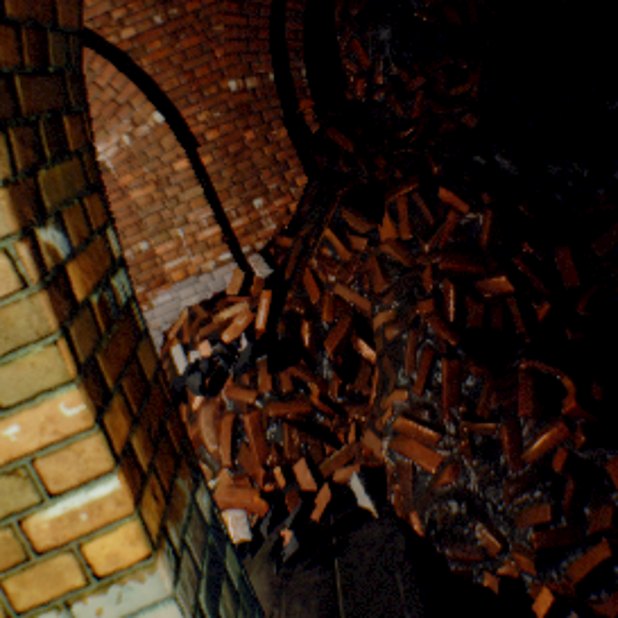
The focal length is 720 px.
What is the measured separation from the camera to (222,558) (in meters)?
1.89

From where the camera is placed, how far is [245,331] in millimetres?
6106

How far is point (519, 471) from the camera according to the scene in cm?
403

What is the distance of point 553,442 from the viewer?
3.96 metres

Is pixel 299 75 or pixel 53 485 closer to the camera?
pixel 53 485

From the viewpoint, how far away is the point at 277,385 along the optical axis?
5672mm

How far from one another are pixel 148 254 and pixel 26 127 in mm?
5777

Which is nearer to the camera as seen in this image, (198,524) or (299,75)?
(198,524)

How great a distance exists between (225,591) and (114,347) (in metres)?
0.63

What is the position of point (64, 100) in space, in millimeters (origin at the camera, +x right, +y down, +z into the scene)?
(-539, -464, 1562)

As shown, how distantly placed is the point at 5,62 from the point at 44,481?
0.75 m

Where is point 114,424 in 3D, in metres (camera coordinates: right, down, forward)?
(-0.36, 0.20, 1.47)

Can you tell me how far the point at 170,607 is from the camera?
153cm

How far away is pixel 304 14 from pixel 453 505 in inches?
171

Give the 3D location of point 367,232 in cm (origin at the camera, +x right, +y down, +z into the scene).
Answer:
(43, -59, 526)

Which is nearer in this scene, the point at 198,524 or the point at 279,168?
the point at 198,524

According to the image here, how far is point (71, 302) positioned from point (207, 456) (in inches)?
173

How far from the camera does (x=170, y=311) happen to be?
720 cm

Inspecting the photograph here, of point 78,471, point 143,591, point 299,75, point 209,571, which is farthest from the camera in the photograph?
point 299,75

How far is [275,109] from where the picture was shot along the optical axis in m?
6.15

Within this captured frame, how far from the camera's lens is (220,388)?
582 centimetres

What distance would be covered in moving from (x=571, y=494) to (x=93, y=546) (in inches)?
115

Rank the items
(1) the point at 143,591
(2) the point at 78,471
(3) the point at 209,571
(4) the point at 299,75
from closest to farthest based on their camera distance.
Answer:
(2) the point at 78,471 → (1) the point at 143,591 → (3) the point at 209,571 → (4) the point at 299,75
